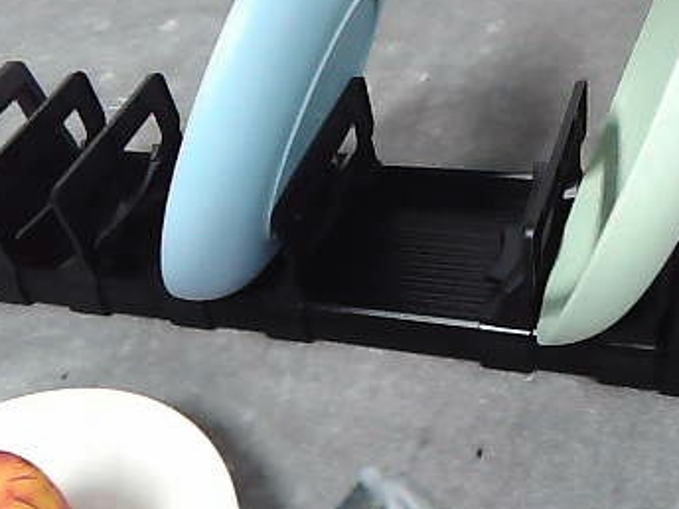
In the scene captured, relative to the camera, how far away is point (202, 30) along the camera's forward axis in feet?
2.26

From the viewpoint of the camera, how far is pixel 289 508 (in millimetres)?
362

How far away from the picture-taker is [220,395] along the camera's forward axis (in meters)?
0.42

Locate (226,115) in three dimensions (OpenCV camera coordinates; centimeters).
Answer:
(-3.8, -4.7, 31.0)

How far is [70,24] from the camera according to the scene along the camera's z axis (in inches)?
29.51

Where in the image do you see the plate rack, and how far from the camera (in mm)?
(409, 265), 443 mm

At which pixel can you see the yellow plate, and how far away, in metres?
[162, 488], 0.370 metres

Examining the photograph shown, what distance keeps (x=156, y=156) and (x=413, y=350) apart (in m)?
0.21

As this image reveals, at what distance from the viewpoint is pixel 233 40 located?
0.30m

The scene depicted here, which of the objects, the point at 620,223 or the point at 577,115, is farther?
the point at 577,115

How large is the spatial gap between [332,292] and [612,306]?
173mm

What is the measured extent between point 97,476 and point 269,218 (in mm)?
136

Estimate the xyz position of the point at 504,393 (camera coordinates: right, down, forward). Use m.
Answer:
(0.071, 0.060, 0.377)

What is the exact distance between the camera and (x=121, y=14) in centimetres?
73.9

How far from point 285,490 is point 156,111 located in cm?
23.2

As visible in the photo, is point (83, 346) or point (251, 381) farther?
point (83, 346)

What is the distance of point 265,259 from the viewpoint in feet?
1.30

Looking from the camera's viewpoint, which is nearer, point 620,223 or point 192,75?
point 620,223

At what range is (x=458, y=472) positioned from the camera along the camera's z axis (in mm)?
354
